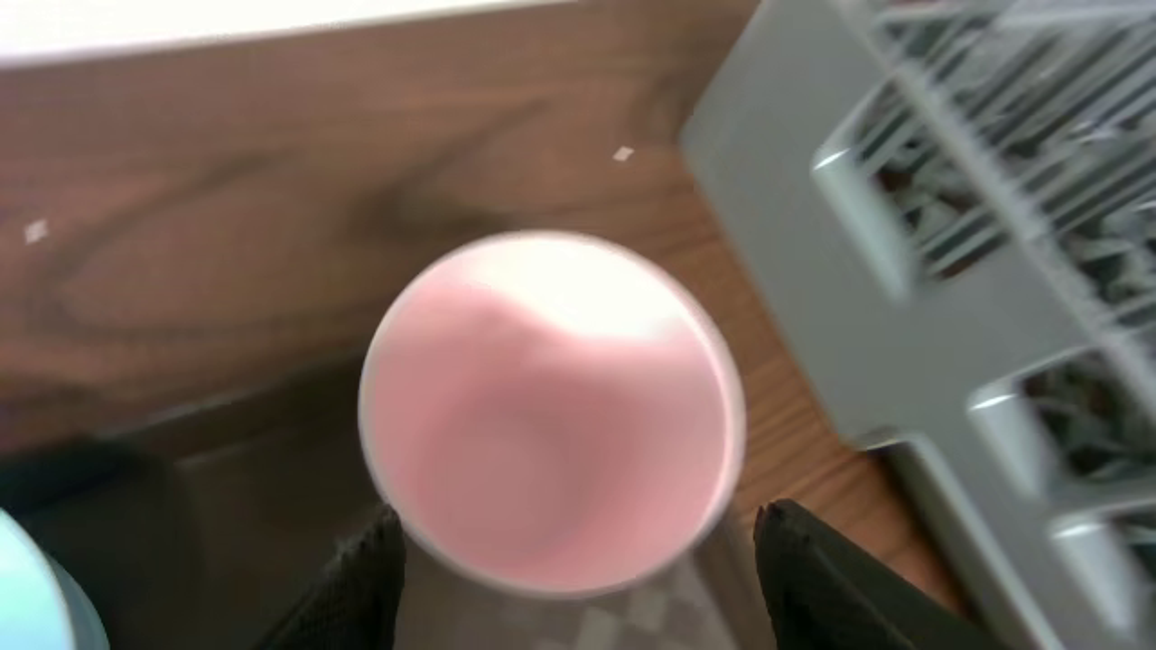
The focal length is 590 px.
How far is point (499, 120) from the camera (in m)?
0.26
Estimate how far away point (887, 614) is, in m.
0.06
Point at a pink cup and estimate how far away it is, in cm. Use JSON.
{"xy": [499, 342], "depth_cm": 13.8}
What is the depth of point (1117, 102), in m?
0.31
